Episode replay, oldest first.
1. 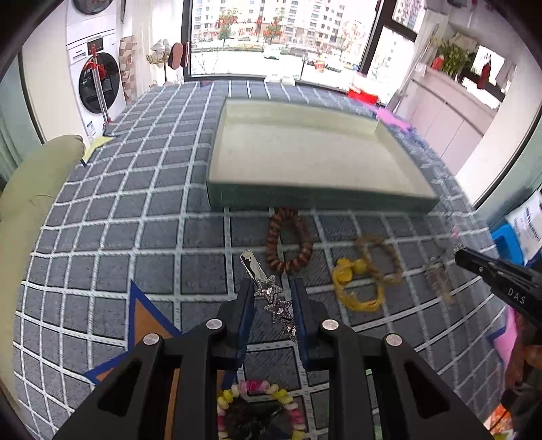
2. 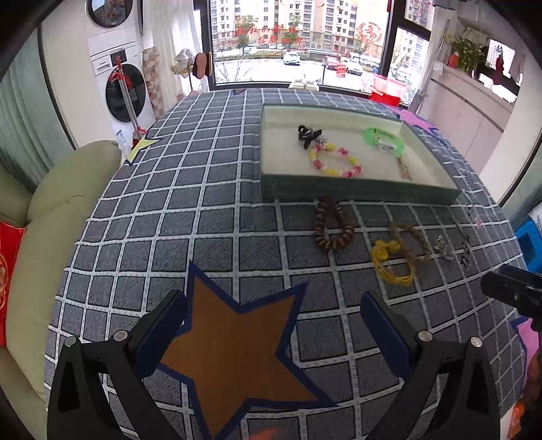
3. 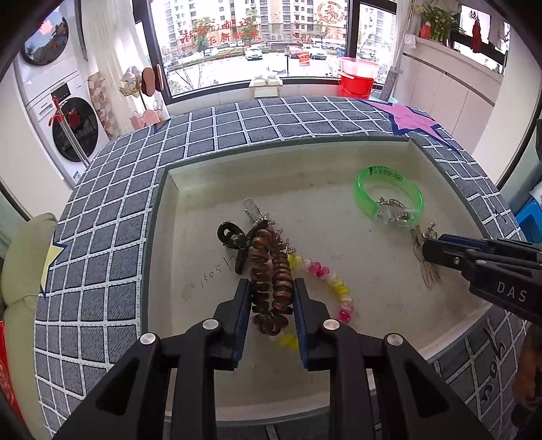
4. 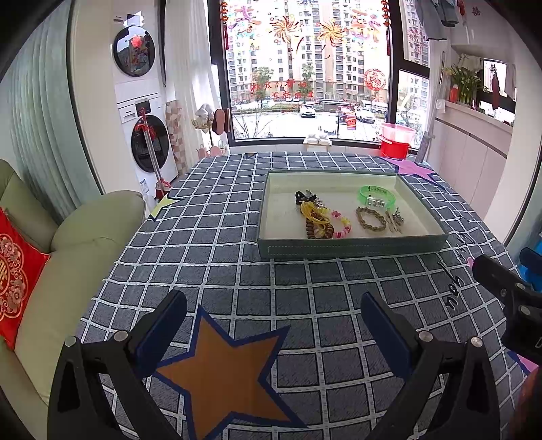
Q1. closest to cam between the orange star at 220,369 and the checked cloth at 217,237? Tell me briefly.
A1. Going with the orange star.

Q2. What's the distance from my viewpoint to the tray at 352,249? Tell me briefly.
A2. Depth: 25.4 centimeters.

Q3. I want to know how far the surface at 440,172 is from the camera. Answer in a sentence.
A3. It's about 156.3 centimeters away.

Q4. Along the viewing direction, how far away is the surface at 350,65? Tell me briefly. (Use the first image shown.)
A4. Depth: 150.4 centimeters.

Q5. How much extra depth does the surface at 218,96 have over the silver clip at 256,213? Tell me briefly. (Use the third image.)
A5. 137.4 centimeters farther.

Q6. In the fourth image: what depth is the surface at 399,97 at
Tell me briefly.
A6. Around 154.9 centimeters.

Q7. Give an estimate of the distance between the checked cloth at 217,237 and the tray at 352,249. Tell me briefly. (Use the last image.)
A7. 19.7 centimeters or so.

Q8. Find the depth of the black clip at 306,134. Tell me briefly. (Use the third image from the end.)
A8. 27.5 centimeters or so.

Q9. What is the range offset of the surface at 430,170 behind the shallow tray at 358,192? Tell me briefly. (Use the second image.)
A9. Approximately 5.9 centimeters.

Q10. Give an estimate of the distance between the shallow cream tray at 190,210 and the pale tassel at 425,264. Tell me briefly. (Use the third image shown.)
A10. Roughly 21.9 centimeters.

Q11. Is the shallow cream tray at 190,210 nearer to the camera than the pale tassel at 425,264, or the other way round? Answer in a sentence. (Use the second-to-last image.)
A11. Pretty sure it's the pale tassel.

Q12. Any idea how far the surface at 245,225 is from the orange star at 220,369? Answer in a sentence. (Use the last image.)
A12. My estimate is 21.8 centimeters.

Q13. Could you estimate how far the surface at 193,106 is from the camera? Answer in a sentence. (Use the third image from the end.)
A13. It's about 40.5 centimeters away.

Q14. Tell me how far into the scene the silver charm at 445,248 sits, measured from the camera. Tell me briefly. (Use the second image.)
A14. 18.9 centimeters or so.

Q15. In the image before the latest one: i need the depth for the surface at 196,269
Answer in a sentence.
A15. It's roughly 15.3 centimeters from the lens.

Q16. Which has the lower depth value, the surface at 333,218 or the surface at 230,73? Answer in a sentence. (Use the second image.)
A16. The surface at 333,218 is closer.

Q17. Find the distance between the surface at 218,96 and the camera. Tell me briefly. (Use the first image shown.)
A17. About 35.6 centimeters.

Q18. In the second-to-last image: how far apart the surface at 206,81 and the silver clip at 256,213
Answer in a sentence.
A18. The distance is about 194.7 centimeters.

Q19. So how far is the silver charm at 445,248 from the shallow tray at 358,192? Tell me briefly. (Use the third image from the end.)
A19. Around 13.3 centimeters.

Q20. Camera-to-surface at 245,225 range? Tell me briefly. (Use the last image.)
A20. About 32.9 centimeters from the camera.

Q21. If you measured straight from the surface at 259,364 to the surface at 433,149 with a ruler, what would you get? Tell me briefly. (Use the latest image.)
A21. Estimated: 243.1 centimeters.

